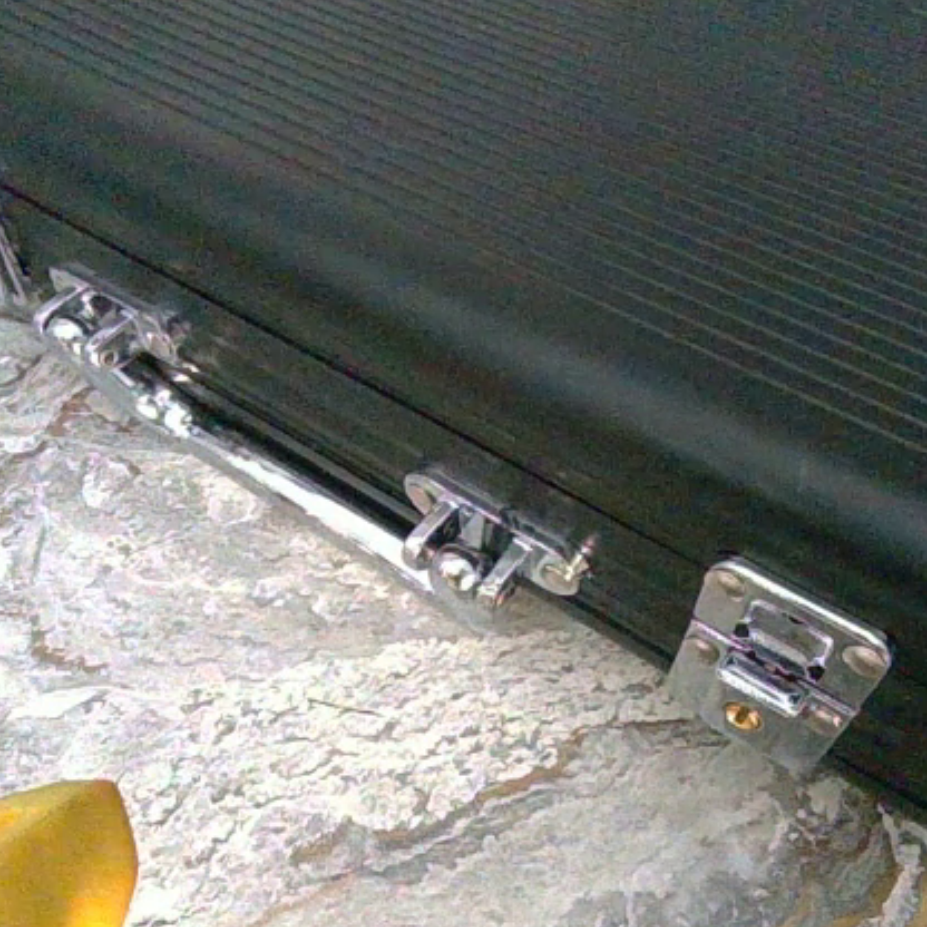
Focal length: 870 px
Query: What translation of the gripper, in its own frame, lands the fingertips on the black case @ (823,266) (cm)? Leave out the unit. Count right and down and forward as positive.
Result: (4.5, -4.4, 7.8)
